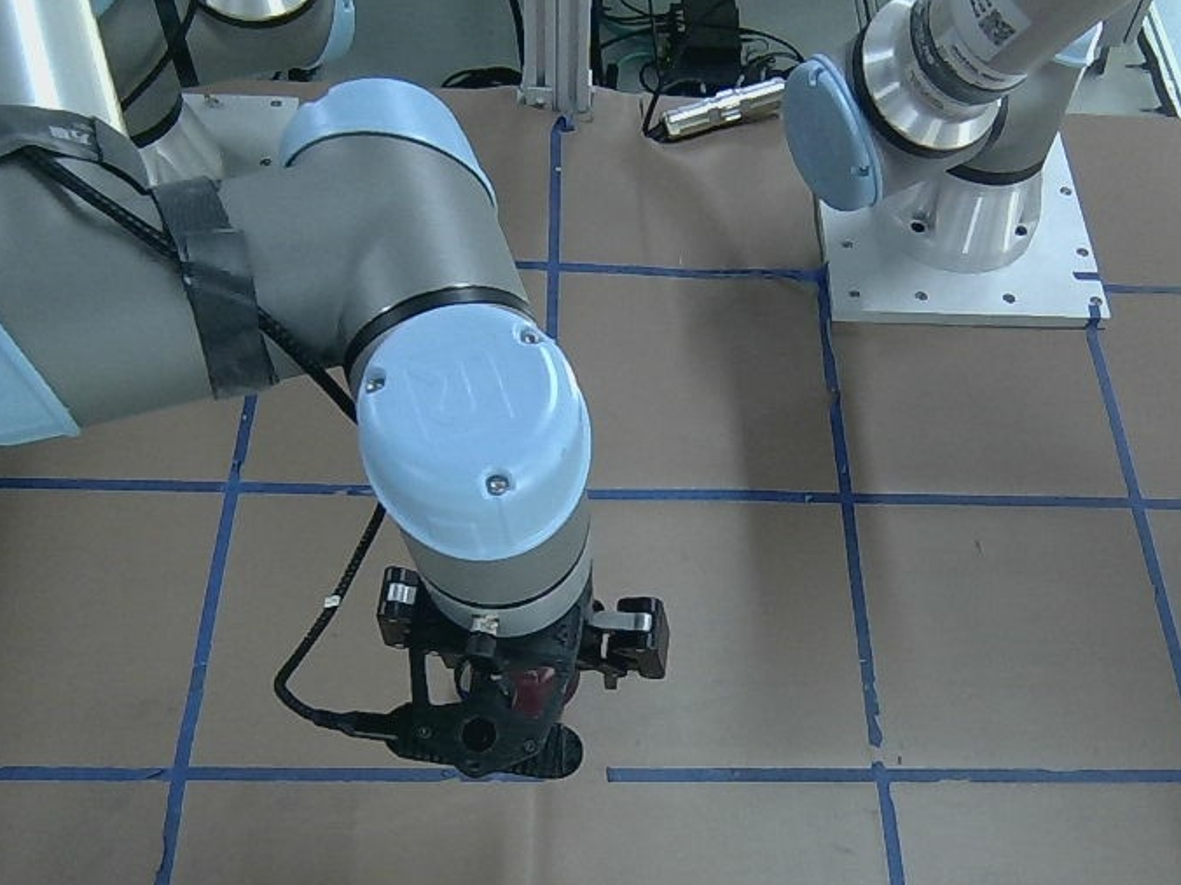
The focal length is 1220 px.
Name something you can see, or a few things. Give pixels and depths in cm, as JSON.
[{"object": "black power adapter", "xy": [699, 35], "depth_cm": 228.6}]
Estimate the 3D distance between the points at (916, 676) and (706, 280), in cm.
41.9
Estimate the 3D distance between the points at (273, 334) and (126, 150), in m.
0.095
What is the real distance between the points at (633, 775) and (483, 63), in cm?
178.2
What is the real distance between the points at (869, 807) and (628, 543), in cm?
27.2
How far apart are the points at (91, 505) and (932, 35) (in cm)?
70.3
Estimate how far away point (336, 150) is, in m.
0.454
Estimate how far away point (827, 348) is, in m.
1.057
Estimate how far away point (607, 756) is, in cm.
86.4
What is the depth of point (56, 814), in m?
0.825
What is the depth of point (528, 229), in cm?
110.4
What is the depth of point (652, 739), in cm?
86.7
